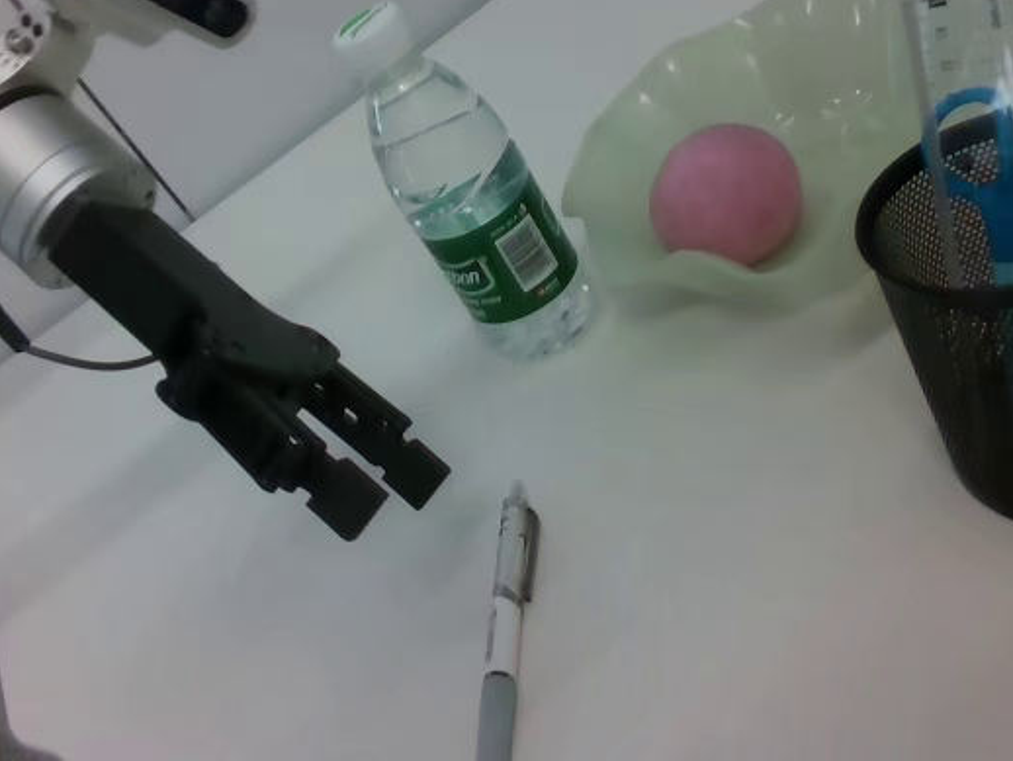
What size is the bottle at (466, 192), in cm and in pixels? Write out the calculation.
True size: about 17.9 cm
Opposite edges: (359, 13), (560, 349)
Size in pixels = sqrt((560 - 359)^2 + (349 - 13)^2) = 392 px
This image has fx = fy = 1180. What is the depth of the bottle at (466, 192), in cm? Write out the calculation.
Depth = focal length * true size / size in pixels = 1180 * 17.9 / 392 = 53.9 cm
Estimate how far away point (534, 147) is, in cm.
73.2
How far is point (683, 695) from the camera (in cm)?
38.7
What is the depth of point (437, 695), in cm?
43.8
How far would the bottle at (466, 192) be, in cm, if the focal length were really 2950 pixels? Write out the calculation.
Depth = focal length * true size / size in pixels = 2950 * 17.9 / 392 = 134.7 cm
